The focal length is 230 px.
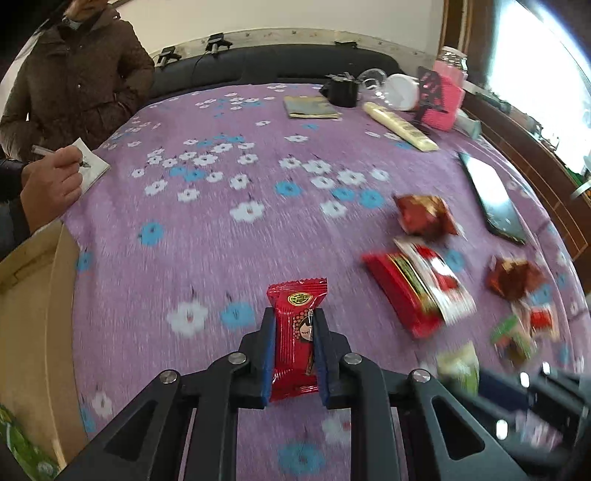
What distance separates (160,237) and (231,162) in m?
0.111

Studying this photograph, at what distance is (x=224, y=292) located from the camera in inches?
5.41

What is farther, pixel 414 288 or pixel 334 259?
pixel 334 259

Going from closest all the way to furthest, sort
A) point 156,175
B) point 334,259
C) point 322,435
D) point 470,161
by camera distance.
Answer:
point 322,435
point 334,259
point 156,175
point 470,161

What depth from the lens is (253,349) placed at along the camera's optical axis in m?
0.087

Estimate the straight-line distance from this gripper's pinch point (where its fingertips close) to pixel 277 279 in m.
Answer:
0.026

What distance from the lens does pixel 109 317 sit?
120mm

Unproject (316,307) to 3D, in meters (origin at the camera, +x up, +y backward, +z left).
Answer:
(-0.027, -0.117, -0.013)

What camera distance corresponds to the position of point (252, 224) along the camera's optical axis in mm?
170

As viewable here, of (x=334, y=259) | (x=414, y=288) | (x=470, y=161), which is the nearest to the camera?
(x=414, y=288)

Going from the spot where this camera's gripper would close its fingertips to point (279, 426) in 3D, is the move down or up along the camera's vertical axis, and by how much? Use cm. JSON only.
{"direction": "down", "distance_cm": 5.3}

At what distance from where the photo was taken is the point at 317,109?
318mm

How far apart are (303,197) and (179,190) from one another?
120 millimetres

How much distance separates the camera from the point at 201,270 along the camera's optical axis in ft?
0.479

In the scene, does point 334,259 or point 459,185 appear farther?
point 459,185

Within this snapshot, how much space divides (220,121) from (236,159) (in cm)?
13.7

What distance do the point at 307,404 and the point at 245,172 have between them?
7.89 inches

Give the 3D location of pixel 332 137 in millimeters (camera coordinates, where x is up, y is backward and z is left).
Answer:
(149, -258, -51)

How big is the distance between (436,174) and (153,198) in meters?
0.321

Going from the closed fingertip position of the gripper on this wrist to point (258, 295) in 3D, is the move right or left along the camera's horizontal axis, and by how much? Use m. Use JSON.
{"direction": "left", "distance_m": 0.020}

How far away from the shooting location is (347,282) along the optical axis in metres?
0.143

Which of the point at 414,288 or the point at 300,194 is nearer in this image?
the point at 414,288

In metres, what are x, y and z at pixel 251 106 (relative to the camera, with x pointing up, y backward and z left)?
(0.264, -0.337, 0.072)

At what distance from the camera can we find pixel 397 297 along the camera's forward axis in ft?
0.416

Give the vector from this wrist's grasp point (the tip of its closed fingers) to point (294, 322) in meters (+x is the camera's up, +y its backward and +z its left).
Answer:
(0.002, 0.021, -0.002)

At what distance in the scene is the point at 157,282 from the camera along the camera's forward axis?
0.456 ft

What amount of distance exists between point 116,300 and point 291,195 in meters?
0.166
